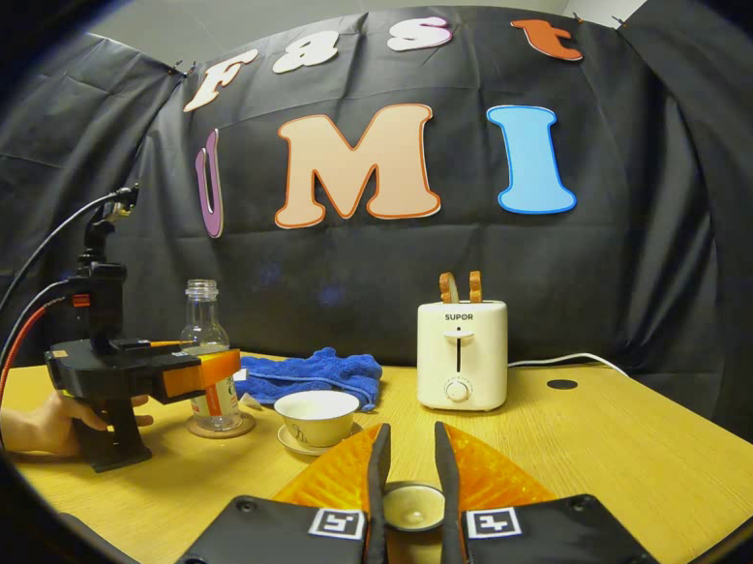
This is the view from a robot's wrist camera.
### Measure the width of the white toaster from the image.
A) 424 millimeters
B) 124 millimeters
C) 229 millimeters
B)

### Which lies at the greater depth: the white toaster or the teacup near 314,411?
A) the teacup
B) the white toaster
B)

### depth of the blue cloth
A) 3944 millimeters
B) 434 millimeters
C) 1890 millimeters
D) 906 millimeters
B)

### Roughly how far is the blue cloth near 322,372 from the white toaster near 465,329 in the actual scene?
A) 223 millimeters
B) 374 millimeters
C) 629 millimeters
A)

